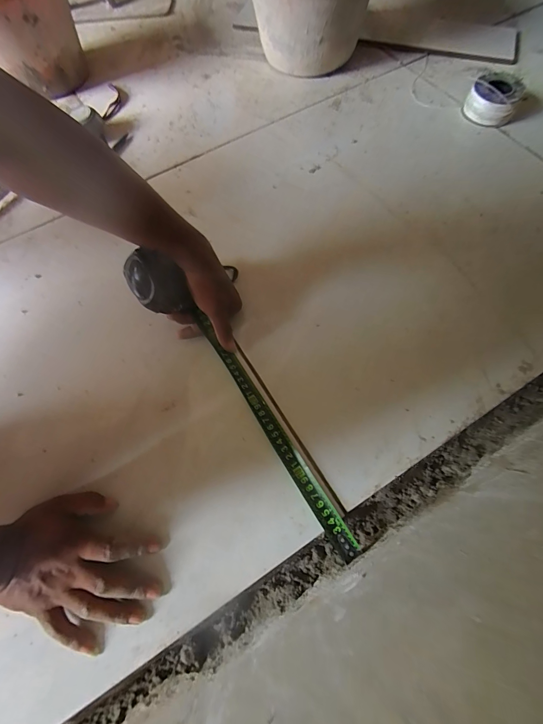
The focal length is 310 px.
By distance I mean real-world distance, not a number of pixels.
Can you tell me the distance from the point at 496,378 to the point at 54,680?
567 mm

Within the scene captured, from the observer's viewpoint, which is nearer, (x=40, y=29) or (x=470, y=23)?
(x=40, y=29)

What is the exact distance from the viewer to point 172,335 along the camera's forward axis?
41.4cm

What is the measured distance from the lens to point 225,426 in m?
0.371

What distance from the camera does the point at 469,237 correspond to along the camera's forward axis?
45.1 cm

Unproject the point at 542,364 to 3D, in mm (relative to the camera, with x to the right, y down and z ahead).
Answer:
(344, 3, 392)

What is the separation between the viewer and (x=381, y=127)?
583 mm

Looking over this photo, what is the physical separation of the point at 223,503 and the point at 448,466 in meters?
0.271

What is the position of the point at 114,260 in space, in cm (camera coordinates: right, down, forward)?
(-24.8, -15.9, 48.6)

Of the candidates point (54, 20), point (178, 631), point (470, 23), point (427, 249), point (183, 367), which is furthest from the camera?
point (470, 23)

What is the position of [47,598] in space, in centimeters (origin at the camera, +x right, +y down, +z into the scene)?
(-21.1, 22.3, 29.0)

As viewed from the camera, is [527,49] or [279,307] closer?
[279,307]

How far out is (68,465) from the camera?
1.193ft

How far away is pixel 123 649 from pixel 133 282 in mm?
375

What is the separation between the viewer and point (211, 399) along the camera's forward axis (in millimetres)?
382

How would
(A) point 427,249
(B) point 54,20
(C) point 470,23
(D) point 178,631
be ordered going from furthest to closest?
(C) point 470,23 > (B) point 54,20 > (A) point 427,249 > (D) point 178,631

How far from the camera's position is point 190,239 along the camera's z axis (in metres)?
0.344

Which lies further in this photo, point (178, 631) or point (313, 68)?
point (313, 68)

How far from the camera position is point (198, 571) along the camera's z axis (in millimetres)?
319

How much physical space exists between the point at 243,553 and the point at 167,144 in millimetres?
699

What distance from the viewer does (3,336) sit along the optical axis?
17.16 inches

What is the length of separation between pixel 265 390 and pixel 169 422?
0.406ft

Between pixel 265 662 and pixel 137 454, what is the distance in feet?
0.761
